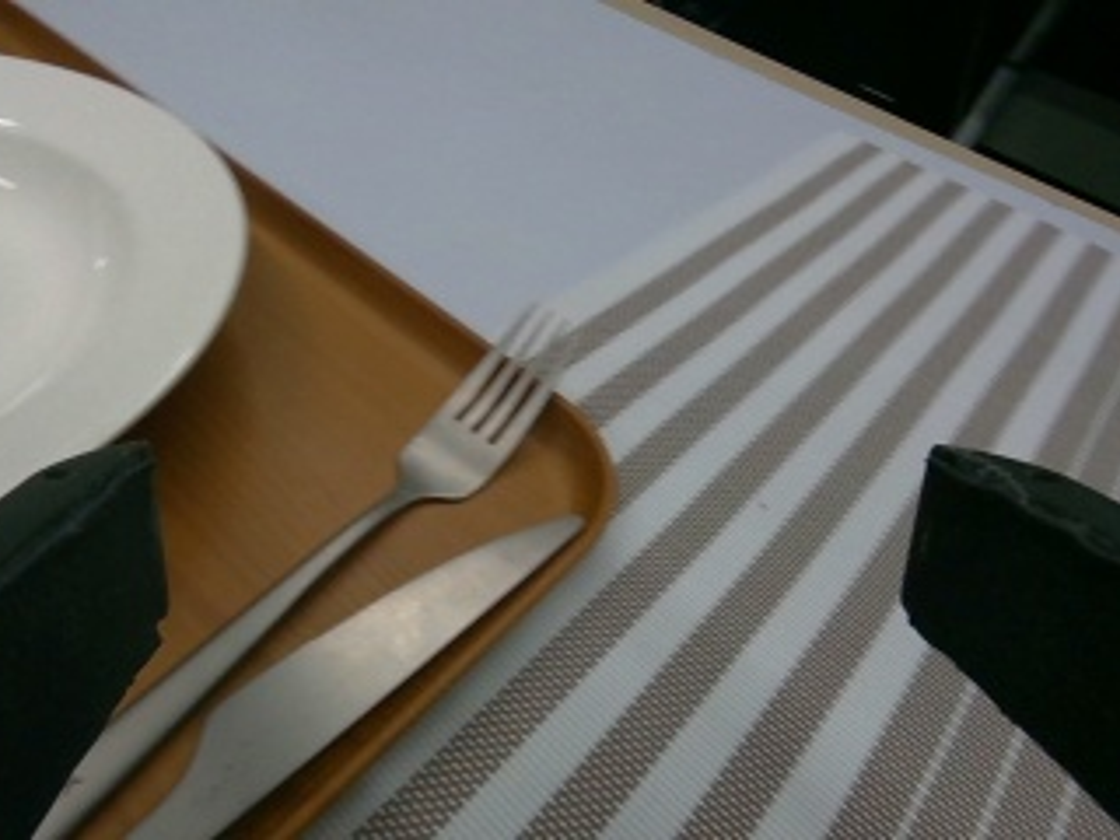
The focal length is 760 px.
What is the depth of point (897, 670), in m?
0.18
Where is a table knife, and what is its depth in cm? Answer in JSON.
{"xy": [309, 698], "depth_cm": 15.2}
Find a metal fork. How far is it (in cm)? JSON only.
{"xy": [474, 432], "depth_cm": 21.1}
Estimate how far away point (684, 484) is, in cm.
21.7
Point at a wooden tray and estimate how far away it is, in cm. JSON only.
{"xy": [334, 362], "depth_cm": 22.5}
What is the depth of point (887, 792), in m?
0.16
